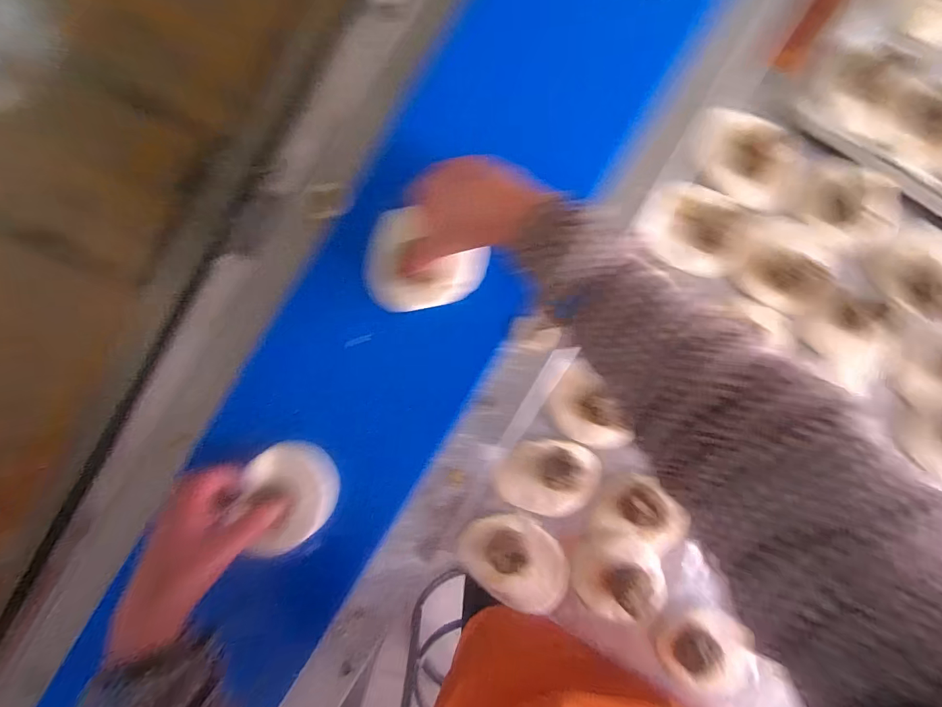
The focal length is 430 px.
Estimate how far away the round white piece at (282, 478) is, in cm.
39.8
